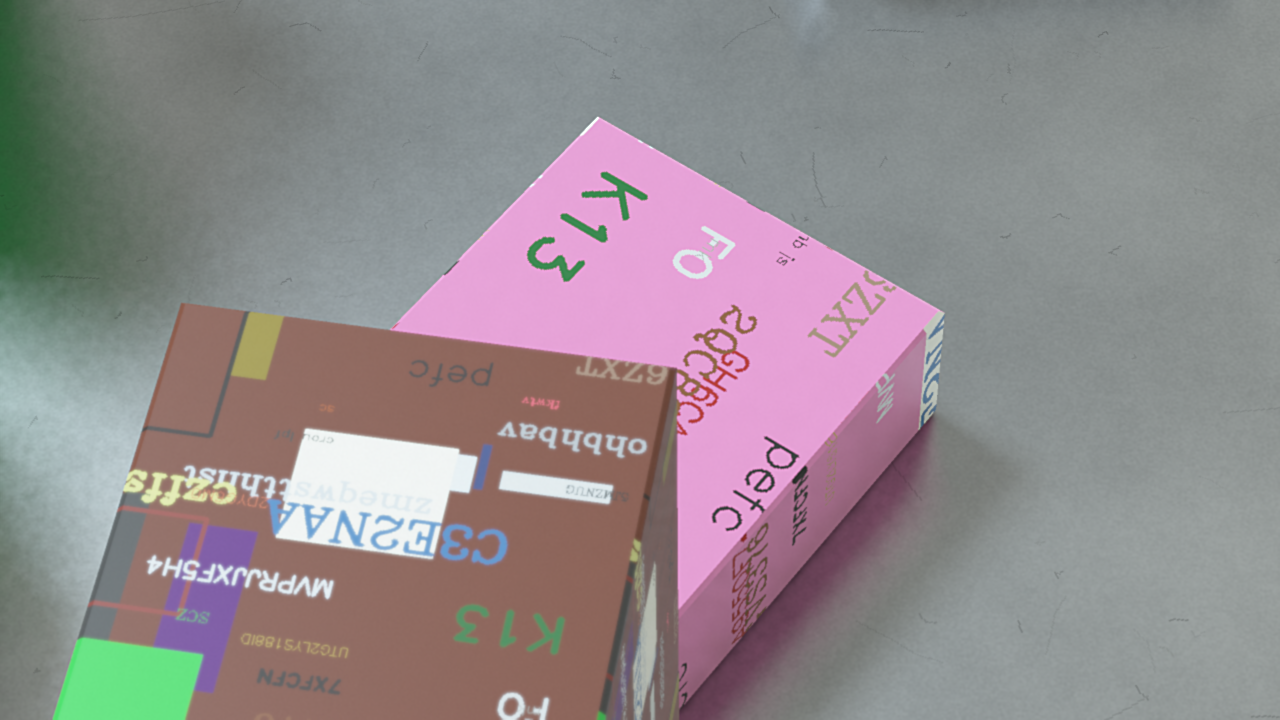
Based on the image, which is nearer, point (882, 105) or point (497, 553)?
point (497, 553)

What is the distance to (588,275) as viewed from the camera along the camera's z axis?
0.639 metres

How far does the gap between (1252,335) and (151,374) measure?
0.200 meters

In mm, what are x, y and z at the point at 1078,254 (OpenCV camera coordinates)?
(81, -19, 679)

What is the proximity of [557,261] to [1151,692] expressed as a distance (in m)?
0.126

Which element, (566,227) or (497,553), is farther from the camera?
(566,227)

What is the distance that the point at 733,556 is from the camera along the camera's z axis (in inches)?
23.83

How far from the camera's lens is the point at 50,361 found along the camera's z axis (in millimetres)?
667

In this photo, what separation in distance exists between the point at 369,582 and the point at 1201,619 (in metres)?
0.228

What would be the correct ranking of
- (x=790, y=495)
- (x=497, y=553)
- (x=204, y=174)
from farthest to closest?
1. (x=204, y=174)
2. (x=790, y=495)
3. (x=497, y=553)

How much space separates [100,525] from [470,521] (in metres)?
0.210

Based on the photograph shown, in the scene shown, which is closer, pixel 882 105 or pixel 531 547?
pixel 531 547

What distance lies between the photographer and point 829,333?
0.631 metres

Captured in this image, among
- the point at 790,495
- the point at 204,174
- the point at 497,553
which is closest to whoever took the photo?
the point at 497,553

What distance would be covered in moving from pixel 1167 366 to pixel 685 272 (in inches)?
3.62

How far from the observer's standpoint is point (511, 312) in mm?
635

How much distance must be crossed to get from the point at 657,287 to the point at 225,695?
21.5cm

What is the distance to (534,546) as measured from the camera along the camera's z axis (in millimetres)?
448

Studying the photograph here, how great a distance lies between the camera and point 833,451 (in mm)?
622

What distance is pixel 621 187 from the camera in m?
0.651

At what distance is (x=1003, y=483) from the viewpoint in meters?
0.649

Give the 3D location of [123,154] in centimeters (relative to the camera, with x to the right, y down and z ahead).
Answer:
(-9.8, -3.9, 69.6)

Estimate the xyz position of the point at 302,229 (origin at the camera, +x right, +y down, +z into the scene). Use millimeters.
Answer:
(-63, -24, 685)
